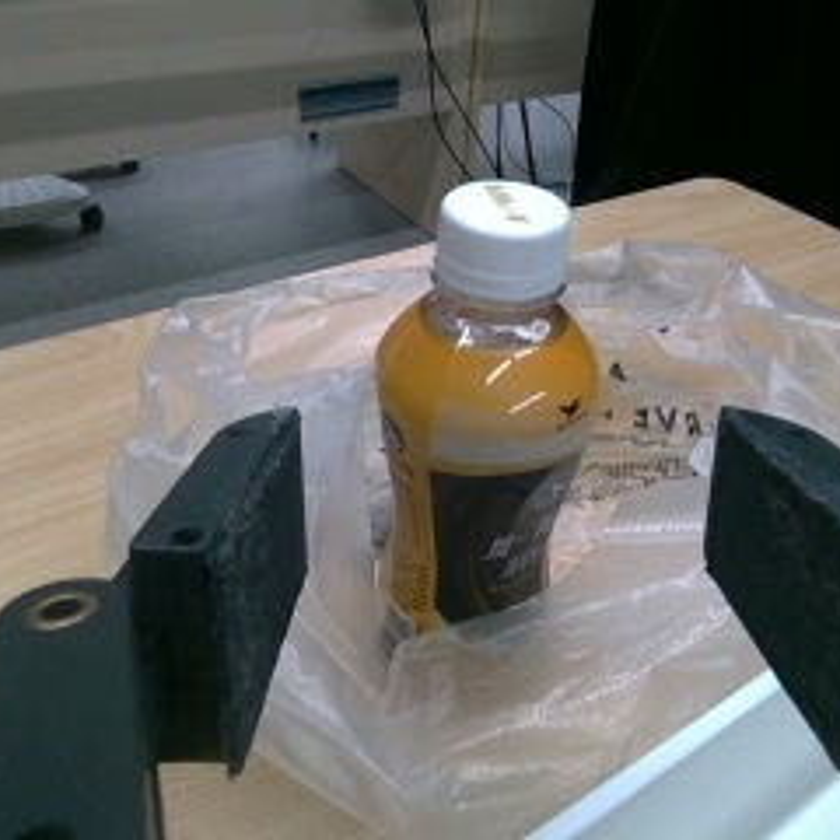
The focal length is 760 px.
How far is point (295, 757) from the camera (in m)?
0.162
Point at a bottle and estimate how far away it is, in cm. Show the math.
Pixel: (484, 362)
Opposite edges: (384, 421), (591, 416)
Size in the image = √((591 - 384)² + (421 - 416)²) = 207 px
True size ≈ 5.0 cm
Distance from the camera = focal length · true size / size in the image = 760 · 5.0 / 207 = 18.4 cm
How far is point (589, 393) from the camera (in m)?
0.184
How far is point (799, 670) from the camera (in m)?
0.082
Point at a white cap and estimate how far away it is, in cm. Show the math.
Pixel: (505, 218)
Opposite edges: (439, 241), (568, 241)
Size in the image = 568 - 439 = 129 px
True size ≈ 2.8 cm
Distance from the camera = focal length · true size / size in the image = 760 · 2.8 / 129 = 16.5 cm
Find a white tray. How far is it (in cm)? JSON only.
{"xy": [740, 778], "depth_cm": 19.1}
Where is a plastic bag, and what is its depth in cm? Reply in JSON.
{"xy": [456, 743], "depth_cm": 15.6}
